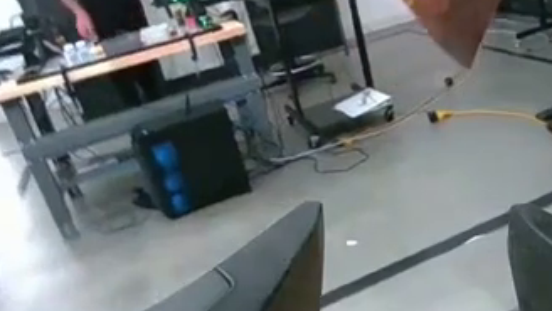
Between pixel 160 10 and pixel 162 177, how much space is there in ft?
4.33

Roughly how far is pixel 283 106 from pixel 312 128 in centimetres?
66.6

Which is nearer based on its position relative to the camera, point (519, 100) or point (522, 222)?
point (522, 222)

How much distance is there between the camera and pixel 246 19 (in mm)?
3735

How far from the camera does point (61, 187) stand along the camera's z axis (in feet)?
10.67

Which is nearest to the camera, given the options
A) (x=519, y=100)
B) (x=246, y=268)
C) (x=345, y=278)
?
(x=246, y=268)

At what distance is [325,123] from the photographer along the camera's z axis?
11.860 ft

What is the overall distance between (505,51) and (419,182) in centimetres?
233.5

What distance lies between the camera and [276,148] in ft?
11.53

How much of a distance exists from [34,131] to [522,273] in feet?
11.31

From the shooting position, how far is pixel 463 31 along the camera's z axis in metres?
0.14

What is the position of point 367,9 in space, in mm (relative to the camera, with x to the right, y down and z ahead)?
(865, -1371, 4993)

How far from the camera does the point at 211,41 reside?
3.14m

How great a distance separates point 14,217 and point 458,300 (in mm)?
2920

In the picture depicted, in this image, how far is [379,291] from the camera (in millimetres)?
2054

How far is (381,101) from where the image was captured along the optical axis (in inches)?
144.90

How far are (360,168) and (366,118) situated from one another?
25.08 inches

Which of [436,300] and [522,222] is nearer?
[522,222]

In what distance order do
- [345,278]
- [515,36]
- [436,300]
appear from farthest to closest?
[515,36] → [345,278] → [436,300]

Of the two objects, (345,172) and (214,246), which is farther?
(345,172)

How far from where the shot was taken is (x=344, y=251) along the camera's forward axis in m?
2.38

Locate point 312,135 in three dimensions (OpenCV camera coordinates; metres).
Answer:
(0.250, -0.135, 3.608)

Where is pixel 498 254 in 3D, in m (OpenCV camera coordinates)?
(0.881, 0.394, 2.066)
